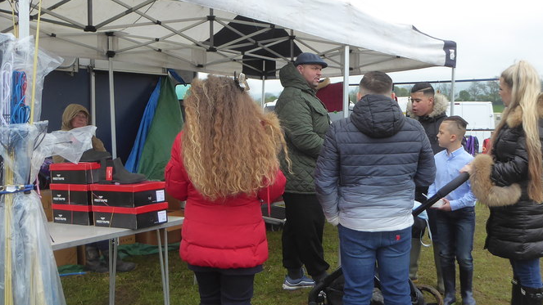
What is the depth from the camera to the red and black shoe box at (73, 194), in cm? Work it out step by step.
Opposite edges: (51, 194), (91, 194)
Real span parallel to the image plane ≈ 25.5 cm
Span in pixels = 91 - 51 = 40 px
Focal length ≈ 500 px
Distance from the camera = focal length × real span / span in pixels = 500 × 25.5 / 40 = 318.8 cm
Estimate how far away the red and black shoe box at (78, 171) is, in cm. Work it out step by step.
Opposite edges: (50, 173), (99, 173)
Real span parallel to the image plane ≈ 31.1 cm
Span in pixels = 99 - 50 = 49 px
Distance from the camera = focal length × real span / span in pixels = 500 × 31.1 / 49 = 317.3 cm
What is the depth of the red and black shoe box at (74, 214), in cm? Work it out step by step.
Opposite edges: (52, 213), (92, 215)
Real span parallel to the image plane ≈ 25.5 cm
Span in pixels = √((92 - 52)² + (215 - 213)²) = 40 px
Distance from the camera = focal length × real span / span in pixels = 500 × 25.5 / 40 = 318.8 cm
